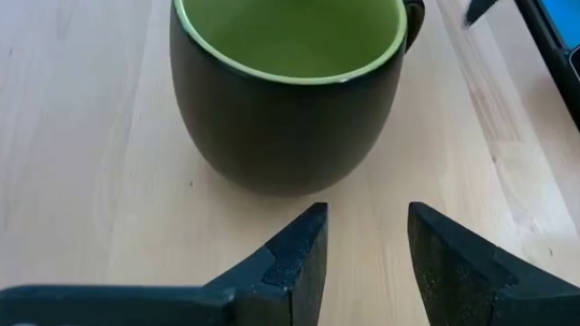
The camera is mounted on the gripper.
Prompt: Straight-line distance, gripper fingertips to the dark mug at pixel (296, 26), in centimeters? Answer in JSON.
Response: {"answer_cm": 10.6}

